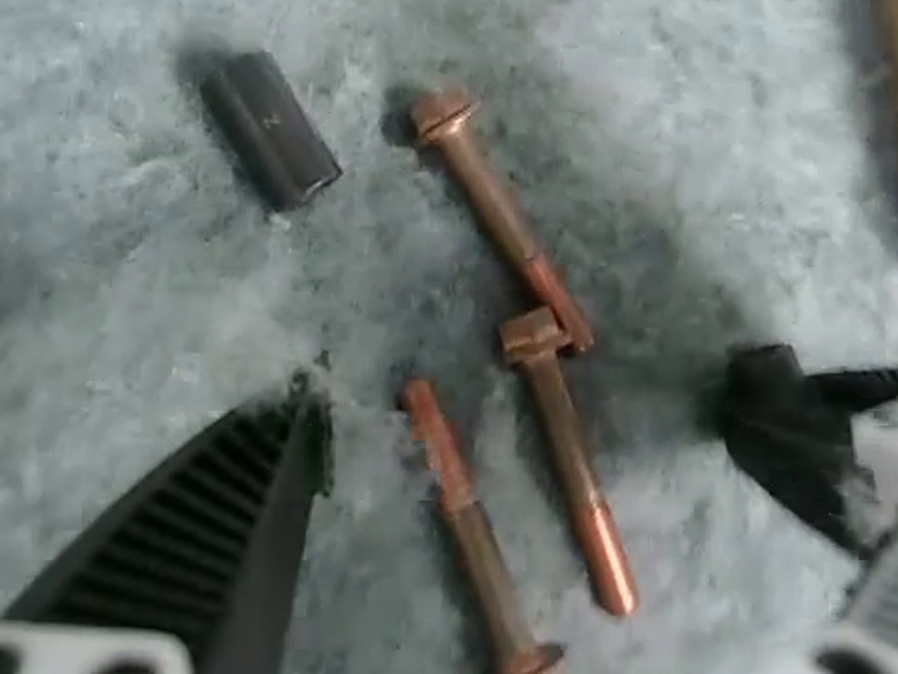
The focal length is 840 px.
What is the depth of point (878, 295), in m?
0.252
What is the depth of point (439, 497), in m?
0.188
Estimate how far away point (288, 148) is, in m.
0.183
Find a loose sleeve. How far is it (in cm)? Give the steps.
Location: (271, 127)
Endpoints: (233, 146), (299, 104)
Apparent size = √((299 - 233)² + (146 - 104)²) = 78 px
Real size ≈ 1.7 cm
Distance = focal length × real size / apparent size = 840 × 1.7 / 78 = 18.3 cm
